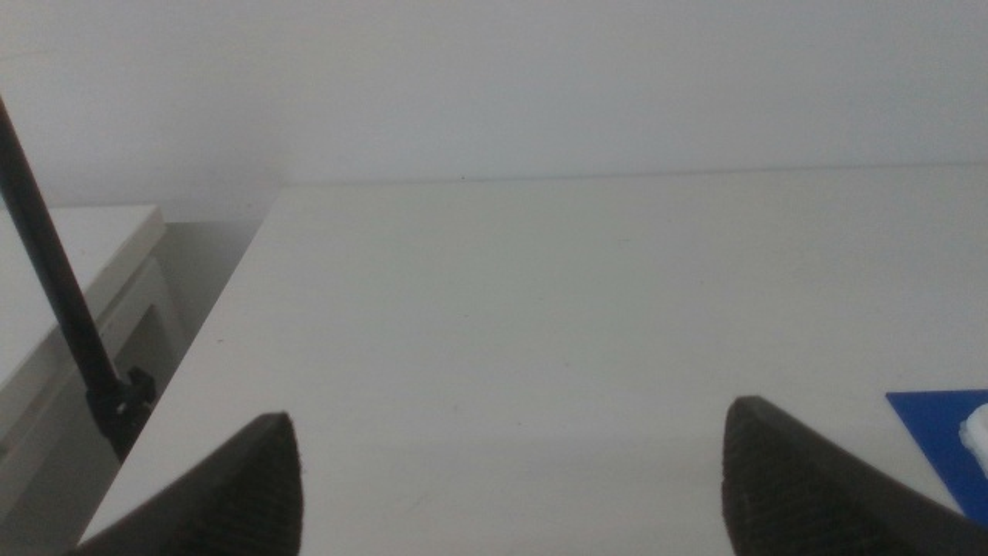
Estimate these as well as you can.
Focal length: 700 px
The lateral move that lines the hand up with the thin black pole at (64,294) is 27.6 centimeters left.
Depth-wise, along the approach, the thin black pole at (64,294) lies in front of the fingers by 31.4 centimeters.
